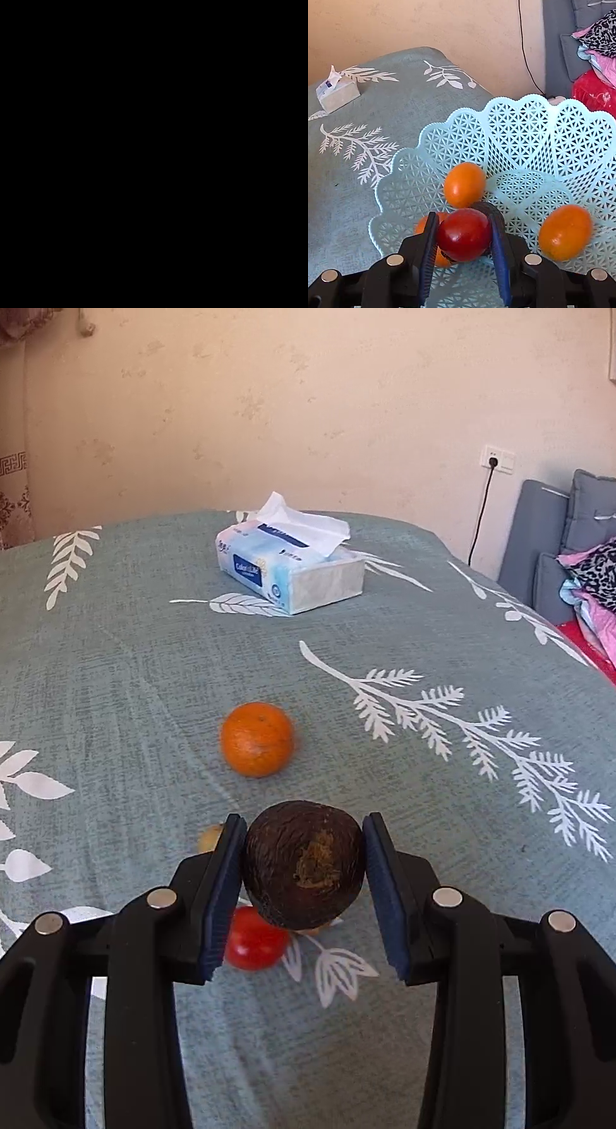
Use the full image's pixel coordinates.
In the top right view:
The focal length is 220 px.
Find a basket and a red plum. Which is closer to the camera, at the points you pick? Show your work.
Basket: pixel (535, 130), depth ≈ 22.2 cm
Red plum: pixel (464, 234), depth ≈ 10.2 cm
Comparison: 10.2 < 22.2
Closer to the camera: red plum
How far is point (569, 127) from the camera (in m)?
0.197
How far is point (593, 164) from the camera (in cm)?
17.2
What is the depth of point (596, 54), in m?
1.004
